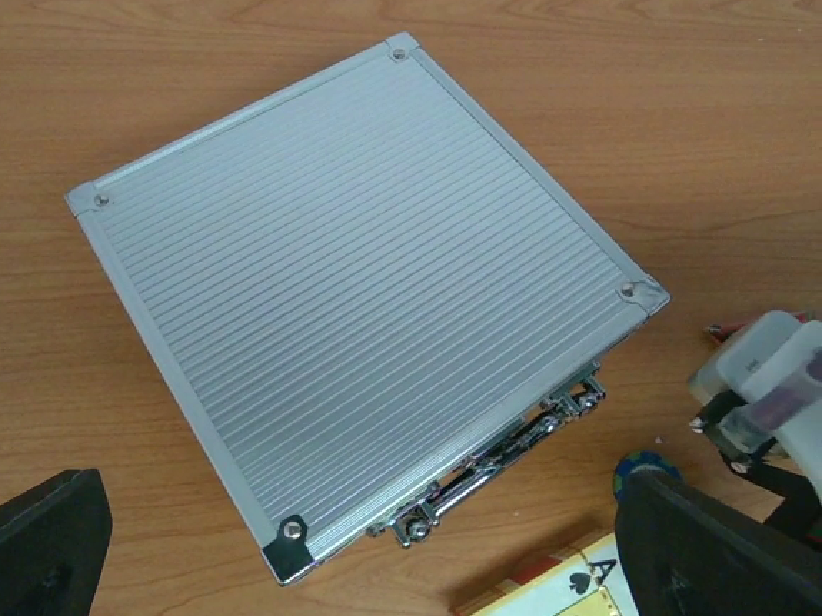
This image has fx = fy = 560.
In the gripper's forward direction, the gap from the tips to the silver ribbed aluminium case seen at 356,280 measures 15.5 cm.
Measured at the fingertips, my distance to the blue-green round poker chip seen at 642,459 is 26.8 cm.
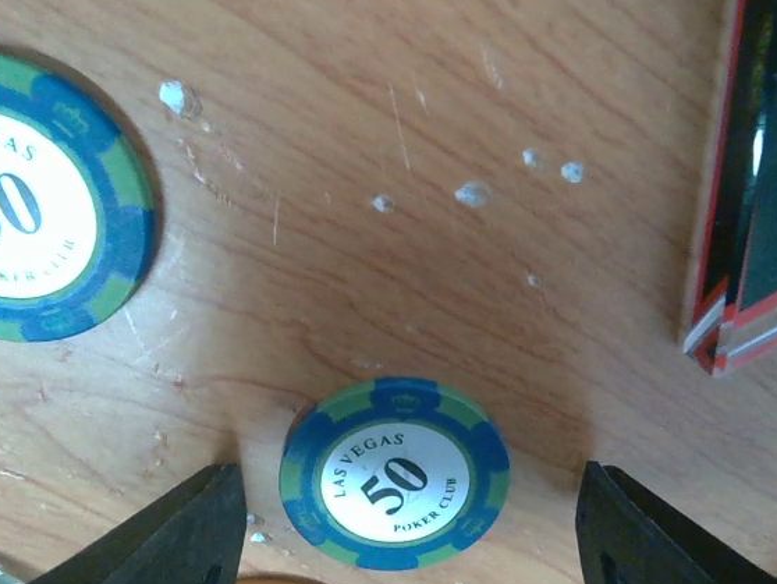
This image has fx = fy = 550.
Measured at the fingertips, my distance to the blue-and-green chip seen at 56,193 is 7.2 cm.
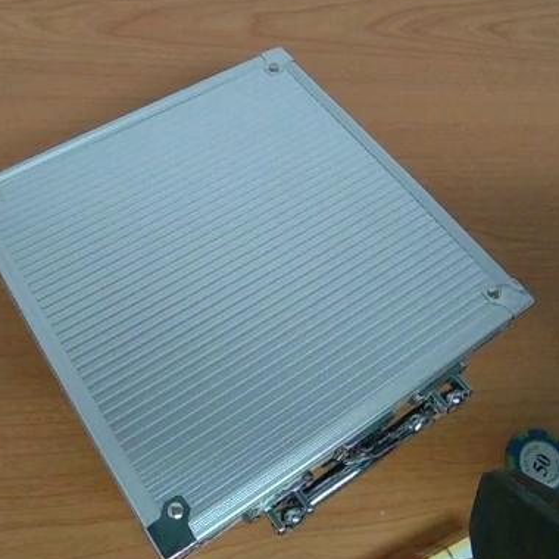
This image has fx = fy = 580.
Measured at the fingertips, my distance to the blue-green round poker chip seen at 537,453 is 30.1 cm.
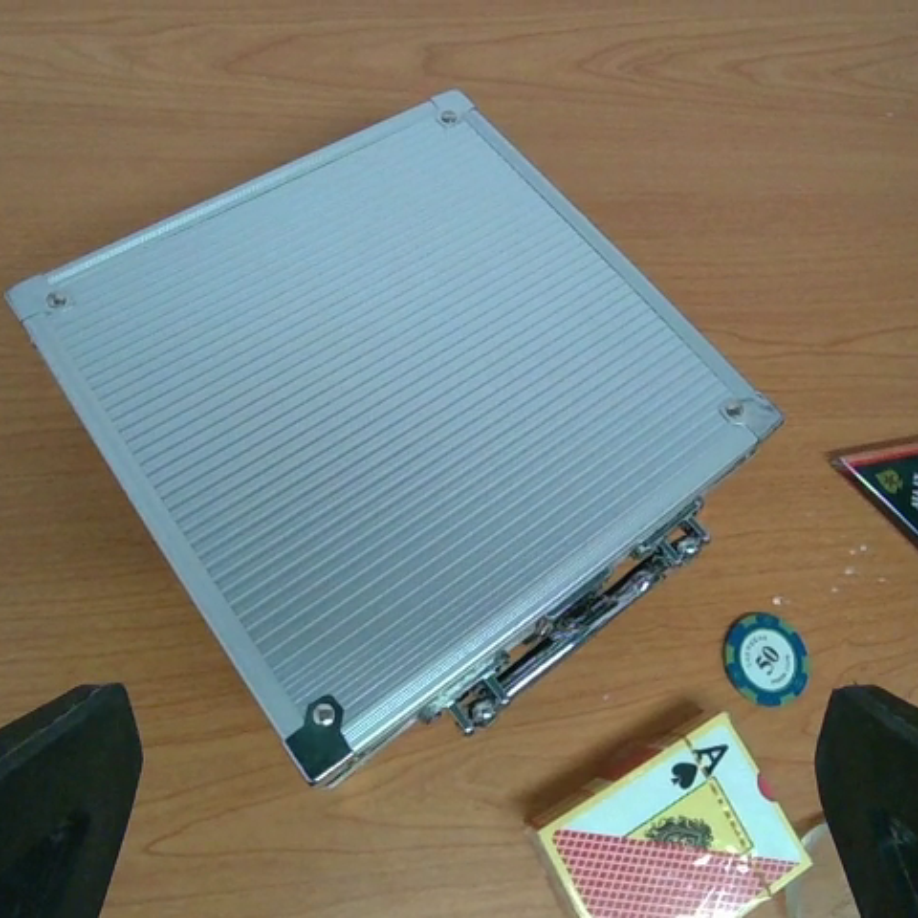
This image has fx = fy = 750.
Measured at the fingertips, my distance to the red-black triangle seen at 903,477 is 34.8 cm.
